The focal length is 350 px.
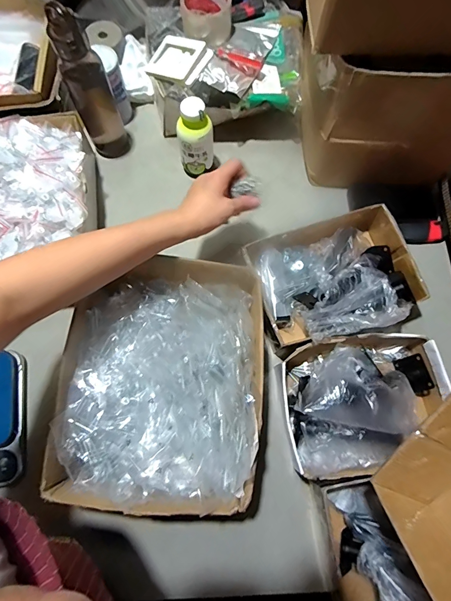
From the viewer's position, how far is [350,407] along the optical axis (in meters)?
0.50

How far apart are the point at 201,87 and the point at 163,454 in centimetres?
59.6

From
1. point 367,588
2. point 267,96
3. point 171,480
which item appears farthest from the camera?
point 267,96

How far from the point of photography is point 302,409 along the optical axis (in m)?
0.45

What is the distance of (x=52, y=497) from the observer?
16.14 inches

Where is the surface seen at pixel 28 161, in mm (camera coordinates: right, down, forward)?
(-304, -214, 547)

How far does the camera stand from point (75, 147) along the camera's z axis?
1.890 ft

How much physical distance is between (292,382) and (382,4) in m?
0.50

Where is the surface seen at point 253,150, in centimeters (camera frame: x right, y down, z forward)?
(5.4, -29.2, 68.7)

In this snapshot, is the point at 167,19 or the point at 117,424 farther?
the point at 167,19

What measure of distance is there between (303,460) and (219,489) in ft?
0.43

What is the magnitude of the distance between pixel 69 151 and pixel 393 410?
623 mm

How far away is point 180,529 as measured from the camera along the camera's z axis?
510mm

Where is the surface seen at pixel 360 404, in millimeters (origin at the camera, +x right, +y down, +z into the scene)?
(191, 146, 500)

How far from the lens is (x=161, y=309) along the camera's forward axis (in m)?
0.55

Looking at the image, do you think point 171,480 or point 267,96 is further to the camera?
point 267,96

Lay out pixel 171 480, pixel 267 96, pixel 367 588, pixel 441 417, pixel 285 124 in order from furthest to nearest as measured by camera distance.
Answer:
pixel 285 124, pixel 267 96, pixel 367 588, pixel 171 480, pixel 441 417

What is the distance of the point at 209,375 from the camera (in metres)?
0.47

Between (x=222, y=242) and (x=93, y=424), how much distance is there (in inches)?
14.73

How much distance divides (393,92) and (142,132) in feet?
1.46

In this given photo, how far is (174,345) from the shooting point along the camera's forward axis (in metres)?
0.48

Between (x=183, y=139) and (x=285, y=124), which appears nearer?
(x=183, y=139)

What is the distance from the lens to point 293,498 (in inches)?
20.41
